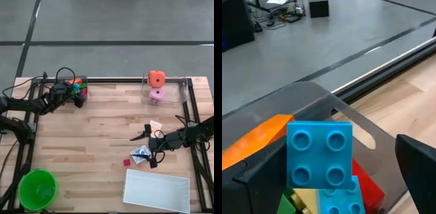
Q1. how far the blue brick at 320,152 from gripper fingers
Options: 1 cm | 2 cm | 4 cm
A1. 2 cm

